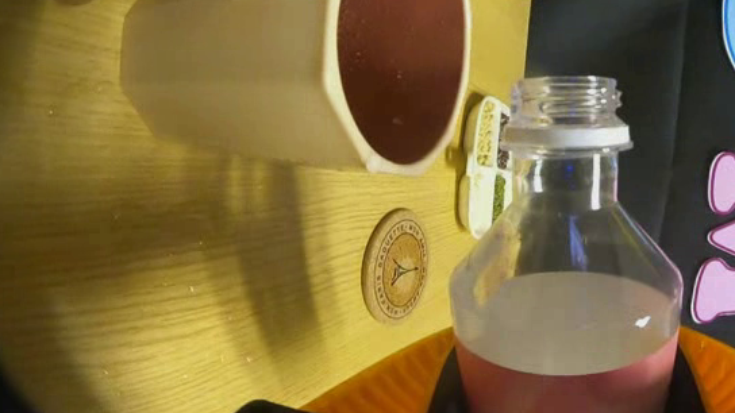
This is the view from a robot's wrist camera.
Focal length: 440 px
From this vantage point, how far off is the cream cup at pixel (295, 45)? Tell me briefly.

Maybe 3.1 inches.

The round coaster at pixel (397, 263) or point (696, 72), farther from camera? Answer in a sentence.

That's point (696, 72).

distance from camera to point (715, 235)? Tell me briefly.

Maybe 21.9 inches.

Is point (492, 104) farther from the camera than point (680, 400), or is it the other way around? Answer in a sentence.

Point (492, 104) is more distant.

